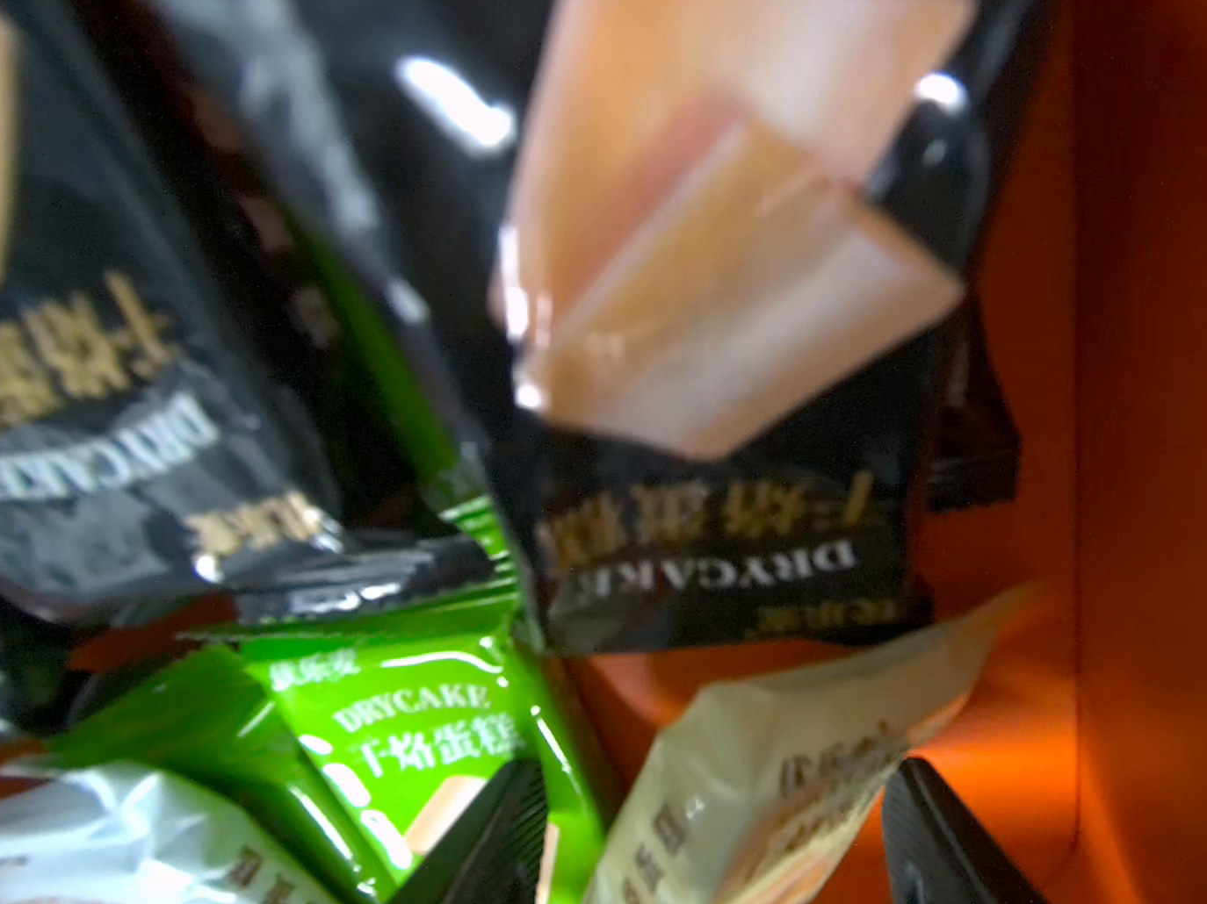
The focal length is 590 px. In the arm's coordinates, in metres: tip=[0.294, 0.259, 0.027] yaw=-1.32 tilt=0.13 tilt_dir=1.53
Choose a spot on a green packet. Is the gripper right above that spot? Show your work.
Green packet: at (424, 715)
Where the gripper would land: (719, 810)
Offset right in the image: about -0.045 m
Offset up in the image: about 0.017 m
Image right, in the arm's axes = (cos(yaw), sin(yaw)) = (cos(-1.32), sin(-1.32)) = (0.248, -0.969)
Image up, in the arm's axes = (-sin(yaw), cos(yaw)) = (0.969, 0.248)
Move = offset right * image right + offset up * image up = -0.045 * (0.248, -0.969) + 0.017 * (0.969, 0.248) = (0.005, 0.048) m
Goal = tip + move = (0.294, 0.259) + (0.005, 0.048) = (0.299, 0.307) m
Distance to move = sqrt(0.005^2 + 0.048^2) = 0.048 m
Lined up (within 0.02 m)? 0.048 >= 0.02, so no
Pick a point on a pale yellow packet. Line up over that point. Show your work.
Pale yellow packet: at (758, 799)
Where the gripper would land: (719, 810)
Offset right in the image: about 0.005 m
Offset up in the image: about 0.027 m
Image right, in the arm's axes = (cos(yaw), sin(yaw)) = (cos(-1.32), sin(-1.32)) = (0.248, -0.969)
Image up, in the arm's axes = (-sin(yaw), cos(yaw)) = (0.969, 0.248)
Move = offset right * image right + offset up * image up = 0.005 * (0.248, -0.969) + 0.027 * (0.969, 0.248) = (0.027, 0.002) m
Goal = tip + move = (0.294, 0.259) + (0.027, 0.002) = (0.321, 0.261) m
Distance to move = sqrt(0.027^2 + 0.002^2) = 0.027 m
Lined up already (within 0.02 m)? 0.027 >= 0.02, so no
